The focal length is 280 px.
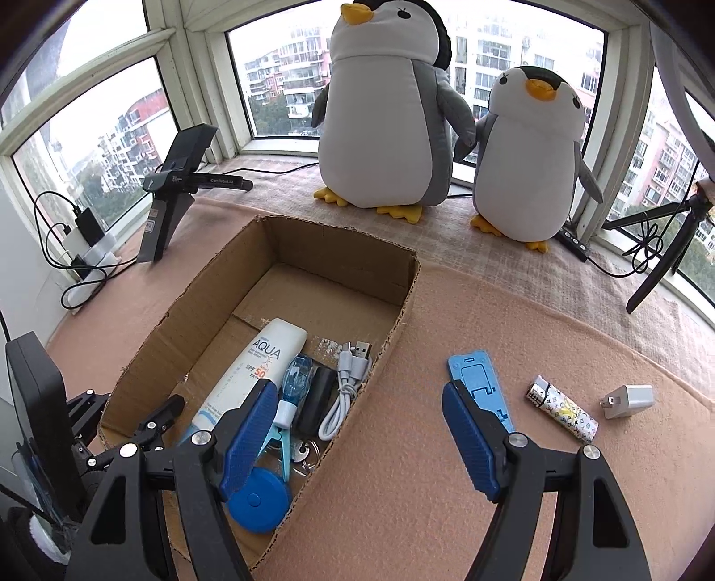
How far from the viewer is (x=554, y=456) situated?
61 mm

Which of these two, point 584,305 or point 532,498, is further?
point 584,305

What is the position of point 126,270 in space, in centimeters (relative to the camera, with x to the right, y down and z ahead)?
(-38.5, -6.7, 33.2)

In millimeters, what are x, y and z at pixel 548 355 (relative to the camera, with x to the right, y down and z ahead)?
(173, 42, 206)

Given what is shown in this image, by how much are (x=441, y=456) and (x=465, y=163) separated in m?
0.406

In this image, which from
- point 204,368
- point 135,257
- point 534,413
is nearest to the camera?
point 534,413

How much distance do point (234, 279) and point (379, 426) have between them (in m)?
0.185

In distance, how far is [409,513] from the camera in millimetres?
152

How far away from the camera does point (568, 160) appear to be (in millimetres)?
186

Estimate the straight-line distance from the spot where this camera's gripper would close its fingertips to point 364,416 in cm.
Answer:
8.0

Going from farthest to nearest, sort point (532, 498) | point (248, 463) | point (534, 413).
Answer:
point (534, 413) > point (248, 463) > point (532, 498)

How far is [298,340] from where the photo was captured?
0.212 metres

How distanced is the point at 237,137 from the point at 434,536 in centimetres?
71.3

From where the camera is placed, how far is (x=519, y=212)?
0.253 m

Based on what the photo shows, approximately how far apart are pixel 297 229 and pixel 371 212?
13.2 centimetres

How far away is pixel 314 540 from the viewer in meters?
0.143

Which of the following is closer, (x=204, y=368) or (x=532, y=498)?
(x=532, y=498)

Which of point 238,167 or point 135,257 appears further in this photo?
point 238,167

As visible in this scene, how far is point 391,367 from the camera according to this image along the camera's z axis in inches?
8.57

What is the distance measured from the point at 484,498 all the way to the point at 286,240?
28.3 cm

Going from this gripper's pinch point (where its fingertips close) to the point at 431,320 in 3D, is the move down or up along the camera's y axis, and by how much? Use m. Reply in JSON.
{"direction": "up", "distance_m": 0.028}

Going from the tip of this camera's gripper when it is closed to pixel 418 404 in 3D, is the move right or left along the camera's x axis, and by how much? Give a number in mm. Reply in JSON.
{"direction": "right", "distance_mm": 44}

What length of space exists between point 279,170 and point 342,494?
0.488 m

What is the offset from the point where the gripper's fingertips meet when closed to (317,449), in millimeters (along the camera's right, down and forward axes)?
(-30, 63, 49)

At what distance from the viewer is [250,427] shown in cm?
8.0

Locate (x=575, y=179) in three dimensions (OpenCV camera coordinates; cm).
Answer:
(23.3, -14.1, 20.2)

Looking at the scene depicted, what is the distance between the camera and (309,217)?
34.1 centimetres
